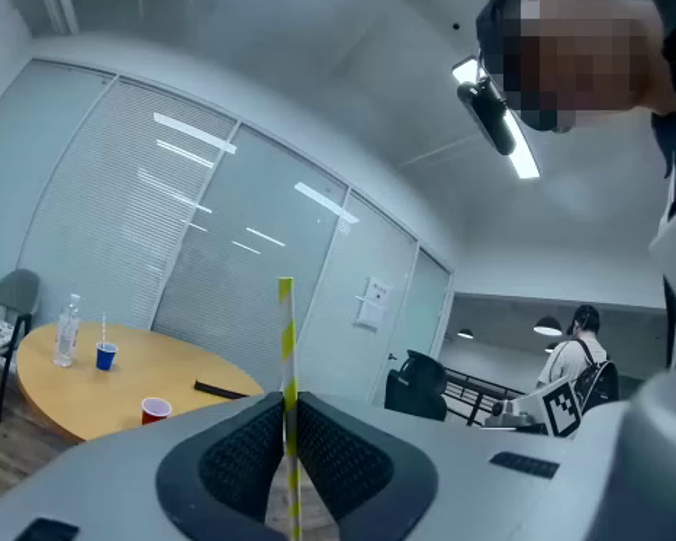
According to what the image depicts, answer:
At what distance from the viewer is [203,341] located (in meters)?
1.250

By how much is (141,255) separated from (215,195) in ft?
2.137

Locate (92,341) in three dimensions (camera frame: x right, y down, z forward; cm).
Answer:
(-95.5, 27.9, 50.2)

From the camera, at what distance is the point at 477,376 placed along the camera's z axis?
207.01 inches

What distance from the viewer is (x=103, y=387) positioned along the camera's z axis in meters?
0.343

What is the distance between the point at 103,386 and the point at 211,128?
1.725 m

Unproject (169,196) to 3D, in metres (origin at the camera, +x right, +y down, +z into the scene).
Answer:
(-1.083, -0.517, 1.138)

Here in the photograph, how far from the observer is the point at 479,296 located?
2.832 meters

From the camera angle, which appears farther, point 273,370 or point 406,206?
point 406,206

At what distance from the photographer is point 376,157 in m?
2.250

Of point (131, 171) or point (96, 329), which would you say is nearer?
point (96, 329)

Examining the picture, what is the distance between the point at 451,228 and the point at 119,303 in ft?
12.208

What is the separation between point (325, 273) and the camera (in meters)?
1.825

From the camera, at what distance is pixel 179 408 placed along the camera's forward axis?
47.6 centimetres

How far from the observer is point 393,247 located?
2.314m

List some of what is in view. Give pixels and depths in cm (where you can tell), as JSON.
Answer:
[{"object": "round wooden table", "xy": [86, 399]}, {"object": "clear bottle", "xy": [67, 329]}, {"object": "straw", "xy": [287, 348]}, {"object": "red cup", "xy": [158, 411], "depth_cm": 35.6}]

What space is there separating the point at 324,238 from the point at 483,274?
7.672 feet

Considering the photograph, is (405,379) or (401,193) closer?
(405,379)
